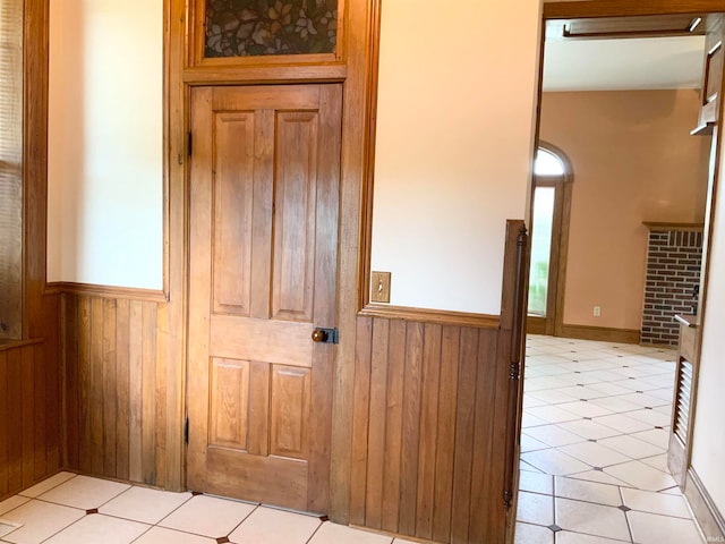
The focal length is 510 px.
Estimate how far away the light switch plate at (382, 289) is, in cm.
223.8
